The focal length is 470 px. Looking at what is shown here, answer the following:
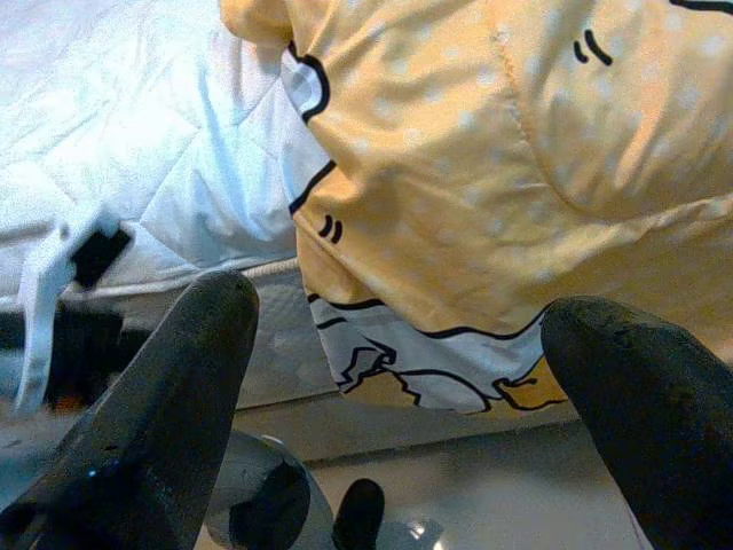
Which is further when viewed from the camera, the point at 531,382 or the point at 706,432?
the point at 531,382

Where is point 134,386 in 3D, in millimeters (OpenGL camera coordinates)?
(-32, -15, -63)

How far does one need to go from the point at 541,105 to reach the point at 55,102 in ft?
1.432

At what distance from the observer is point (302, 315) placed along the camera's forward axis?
40.2cm

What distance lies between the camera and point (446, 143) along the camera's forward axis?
26.1 centimetres

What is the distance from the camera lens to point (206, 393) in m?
0.073

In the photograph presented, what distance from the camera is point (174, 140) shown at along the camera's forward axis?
0.357 metres

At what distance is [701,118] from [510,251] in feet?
0.409

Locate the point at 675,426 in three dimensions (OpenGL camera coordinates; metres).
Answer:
(0.043, -0.021, -0.065)

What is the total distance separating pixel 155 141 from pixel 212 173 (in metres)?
0.063

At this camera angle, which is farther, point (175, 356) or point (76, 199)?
point (76, 199)

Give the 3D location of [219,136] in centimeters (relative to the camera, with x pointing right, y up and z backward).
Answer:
(-11.3, 10.4, -34.9)

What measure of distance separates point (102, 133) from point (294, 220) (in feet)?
0.642

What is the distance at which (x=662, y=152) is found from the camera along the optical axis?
25.9 cm

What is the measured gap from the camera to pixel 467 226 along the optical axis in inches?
10.81

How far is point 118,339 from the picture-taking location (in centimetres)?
27.4

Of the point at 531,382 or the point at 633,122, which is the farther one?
the point at 531,382

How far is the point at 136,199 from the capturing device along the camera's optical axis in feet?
1.153

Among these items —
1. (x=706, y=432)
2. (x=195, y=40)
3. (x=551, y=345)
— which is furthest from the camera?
(x=195, y=40)

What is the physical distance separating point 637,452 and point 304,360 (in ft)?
1.299

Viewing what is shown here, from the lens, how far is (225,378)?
0.081m

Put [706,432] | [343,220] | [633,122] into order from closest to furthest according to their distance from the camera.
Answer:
[706,432] → [633,122] → [343,220]

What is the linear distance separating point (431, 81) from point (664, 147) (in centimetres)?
13.6
